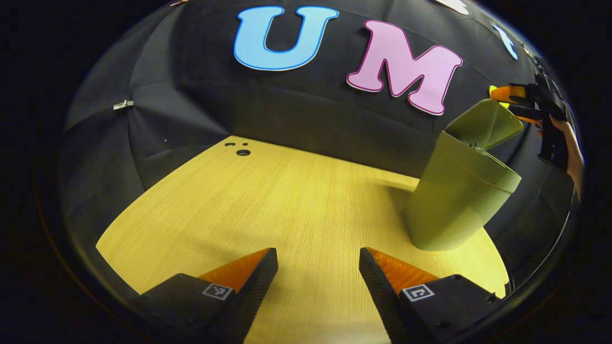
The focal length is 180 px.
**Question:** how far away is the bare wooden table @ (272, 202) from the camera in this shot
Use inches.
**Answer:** 16.5 inches.

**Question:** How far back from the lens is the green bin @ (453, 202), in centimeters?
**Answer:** 25.6 centimeters.

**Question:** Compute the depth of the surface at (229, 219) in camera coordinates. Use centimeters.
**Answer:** 33.8 centimeters.

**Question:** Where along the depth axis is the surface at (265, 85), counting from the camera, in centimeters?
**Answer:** 50.6 centimeters.

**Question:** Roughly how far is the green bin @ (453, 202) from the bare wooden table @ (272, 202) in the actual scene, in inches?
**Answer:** 16.2 inches.

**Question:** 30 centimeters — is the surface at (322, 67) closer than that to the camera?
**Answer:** No.

